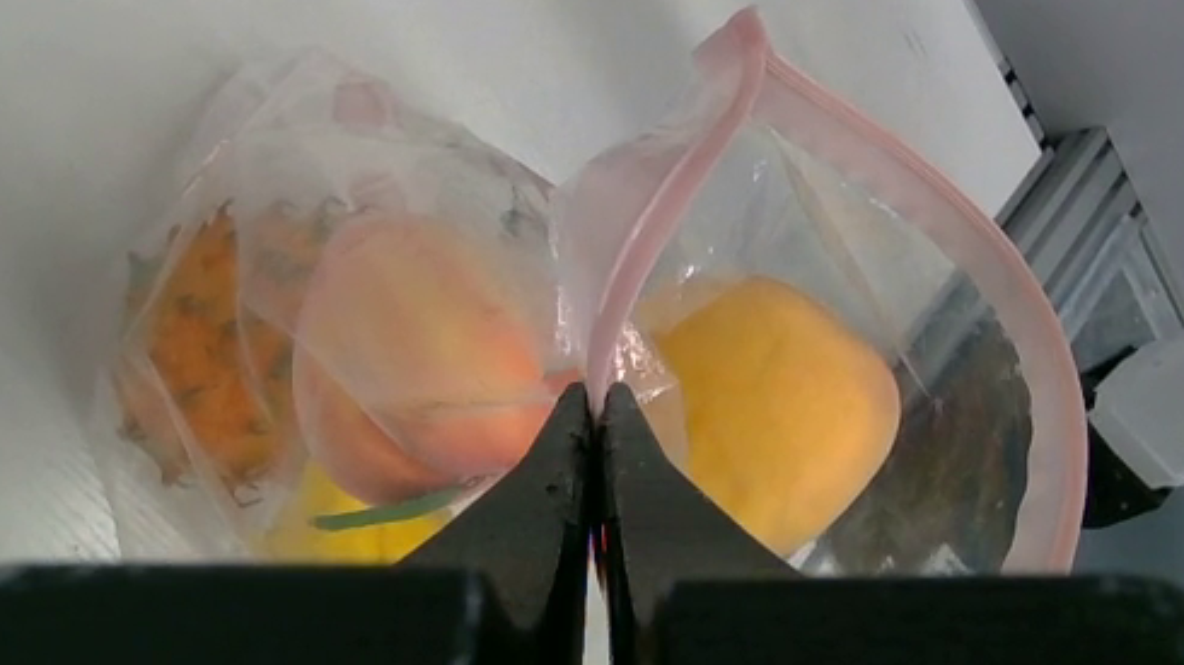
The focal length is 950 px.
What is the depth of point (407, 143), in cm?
41.2
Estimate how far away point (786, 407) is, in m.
0.24
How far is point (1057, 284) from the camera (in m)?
0.68
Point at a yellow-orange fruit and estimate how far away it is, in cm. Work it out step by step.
Position in the image: (779, 407)
Edges: (680, 320), (863, 489)
Apparent span = √((863 - 680)² + (489 - 320)²) = 249 px
Actual span ≈ 6.5 cm
Depth = focal length × actual span / apparent span = 950 × 6.5 / 249 = 24.8 cm
